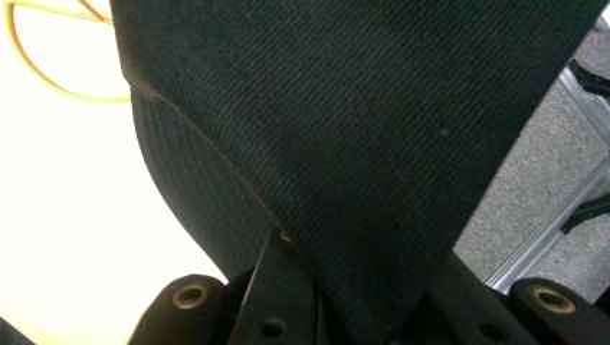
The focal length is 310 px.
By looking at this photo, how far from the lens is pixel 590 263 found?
3.673 feet

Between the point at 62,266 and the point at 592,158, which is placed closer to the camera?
the point at 62,266

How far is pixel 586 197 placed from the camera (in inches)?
43.34

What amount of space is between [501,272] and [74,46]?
1287 millimetres

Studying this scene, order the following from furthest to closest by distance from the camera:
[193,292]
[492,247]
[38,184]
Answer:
[492,247]
[38,184]
[193,292]

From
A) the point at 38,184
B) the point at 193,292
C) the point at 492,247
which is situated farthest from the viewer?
the point at 492,247

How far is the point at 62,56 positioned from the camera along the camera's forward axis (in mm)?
293

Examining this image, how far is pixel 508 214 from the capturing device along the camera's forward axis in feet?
3.556

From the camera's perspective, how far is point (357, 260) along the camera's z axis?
67 mm

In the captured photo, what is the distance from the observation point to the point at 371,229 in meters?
0.067

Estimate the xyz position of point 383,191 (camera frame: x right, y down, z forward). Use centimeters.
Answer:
(1.7, 0.4, 6.6)

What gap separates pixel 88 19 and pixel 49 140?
0.121 m

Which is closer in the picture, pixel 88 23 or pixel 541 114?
pixel 88 23

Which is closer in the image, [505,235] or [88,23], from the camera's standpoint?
[88,23]

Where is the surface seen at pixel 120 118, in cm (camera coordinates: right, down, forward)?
(-17.9, -5.3, 30.2)

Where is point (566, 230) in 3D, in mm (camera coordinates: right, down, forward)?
(927, 203, 1094)

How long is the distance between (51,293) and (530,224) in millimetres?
1315

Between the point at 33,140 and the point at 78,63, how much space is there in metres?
0.083

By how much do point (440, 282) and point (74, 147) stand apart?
1.127ft

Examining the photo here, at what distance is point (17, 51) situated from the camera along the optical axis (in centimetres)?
28.8

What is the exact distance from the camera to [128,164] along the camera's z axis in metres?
0.304

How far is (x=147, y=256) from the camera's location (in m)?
0.309

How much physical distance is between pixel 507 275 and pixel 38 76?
4.342 ft
